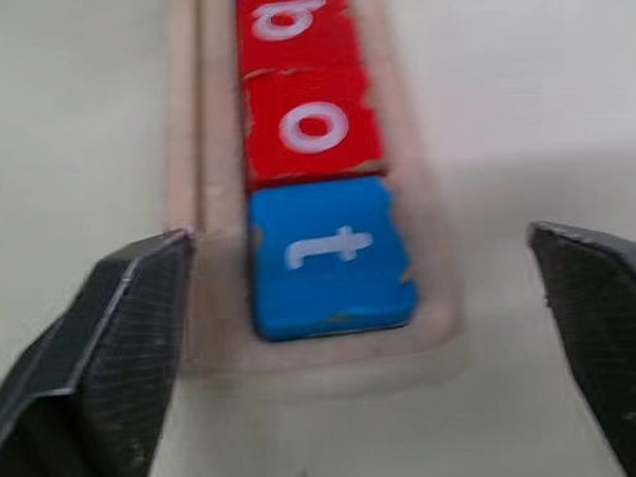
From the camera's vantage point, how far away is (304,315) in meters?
0.097

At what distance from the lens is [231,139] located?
4.77 inches

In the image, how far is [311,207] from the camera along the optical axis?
0.348ft

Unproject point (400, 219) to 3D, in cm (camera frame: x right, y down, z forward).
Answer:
(1.8, -0.4, 10.8)

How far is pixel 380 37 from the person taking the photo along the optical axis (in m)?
0.140

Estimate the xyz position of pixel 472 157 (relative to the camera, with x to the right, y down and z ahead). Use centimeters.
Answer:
(3.9, -2.0, 12.4)

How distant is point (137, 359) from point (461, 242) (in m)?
0.074

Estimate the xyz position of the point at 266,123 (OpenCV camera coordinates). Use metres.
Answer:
(-0.012, -0.027, 0.115)

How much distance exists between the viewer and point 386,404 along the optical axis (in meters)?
0.098

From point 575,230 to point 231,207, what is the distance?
0.231ft

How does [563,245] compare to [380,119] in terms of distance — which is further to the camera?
[380,119]

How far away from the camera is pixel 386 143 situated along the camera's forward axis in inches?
4.74

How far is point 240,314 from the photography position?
10.3 centimetres

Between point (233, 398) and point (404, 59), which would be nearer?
point (233, 398)

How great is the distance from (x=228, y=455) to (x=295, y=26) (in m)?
0.103

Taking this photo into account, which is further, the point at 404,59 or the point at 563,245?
the point at 404,59

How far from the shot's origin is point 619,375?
0.240ft

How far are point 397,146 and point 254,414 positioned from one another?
70 millimetres

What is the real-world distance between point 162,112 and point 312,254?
0.192 ft

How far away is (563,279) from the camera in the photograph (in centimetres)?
8.7
